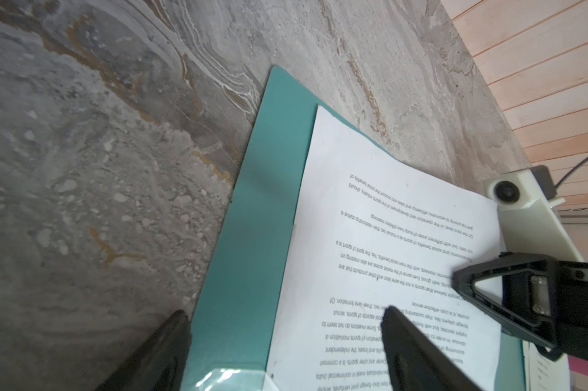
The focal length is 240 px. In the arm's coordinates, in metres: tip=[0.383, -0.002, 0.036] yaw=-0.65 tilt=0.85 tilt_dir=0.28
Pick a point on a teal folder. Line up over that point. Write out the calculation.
Teal folder: at (234, 316)
Spot straight below the gripper: (251, 307)
Gap right in the image ≈ -0.009 m
Gap up in the image ≈ -0.003 m
Image right, in the arm's axes = (cos(yaw), sin(yaw)) = (cos(-0.65), sin(-0.65)) = (0.796, -0.605)
Image up, in the arm's axes = (-sin(yaw), cos(yaw)) = (0.605, 0.796)
Move = gap right · image right + gap up · image up = -0.009 · (0.796, -0.605) + (-0.003) · (0.605, 0.796) = (-0.009, 0.003) m
New position = tip + move = (0.383, -0.002) + (-0.009, 0.003) = (0.374, 0.001) m
Distance to move = √((-0.009)² + 0.003²) = 0.009 m
Already lined up (within 0.02 m)? 0.009 < 0.02, so yes
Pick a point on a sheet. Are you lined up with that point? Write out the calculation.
Sheet: at (389, 227)
Spot straight below the gripper: (251, 307)
Gap right in the image ≈ 0.116 m
Gap up in the image ≈ 0.037 m
Image right, in the arm's axes = (cos(yaw), sin(yaw)) = (cos(-0.65), sin(-0.65)) = (0.796, -0.605)
Image up, in the arm's axes = (-sin(yaw), cos(yaw)) = (0.605, 0.796)
Move = gap right · image right + gap up · image up = 0.116 · (0.796, -0.605) + 0.037 · (0.605, 0.796) = (0.115, -0.041) m
New position = tip + move = (0.383, -0.002) + (0.115, -0.041) = (0.498, -0.043) m
Distance to move = √(0.115² + (-0.041)²) = 0.122 m
Lined up (within 0.02 m)? 0.122 ≥ 0.02, so no
